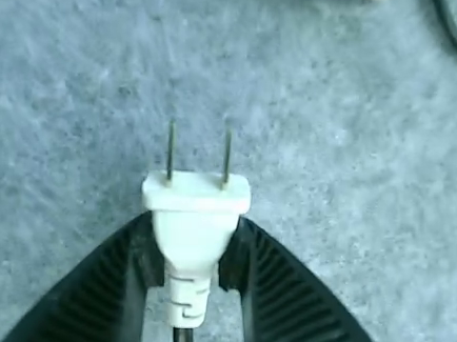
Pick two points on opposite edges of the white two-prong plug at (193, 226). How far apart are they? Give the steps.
Actual size ≈ 2.1 cm
Endpoints: (147, 208), (229, 241)
Size in pixels = √((229 - 147)² + (241 - 208)²) = 88 px
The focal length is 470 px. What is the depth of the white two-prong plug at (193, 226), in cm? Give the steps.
Distance = focal length × actual size / size in pixels = 470 × 2.1 / 88 = 11.2 cm
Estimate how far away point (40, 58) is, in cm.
13.3
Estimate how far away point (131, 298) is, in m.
0.098
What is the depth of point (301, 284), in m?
0.099
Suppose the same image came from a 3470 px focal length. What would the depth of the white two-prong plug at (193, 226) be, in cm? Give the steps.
Distance = focal length × actual size / size in pixels = 3470 × 2.1 / 88 = 82.8 cm
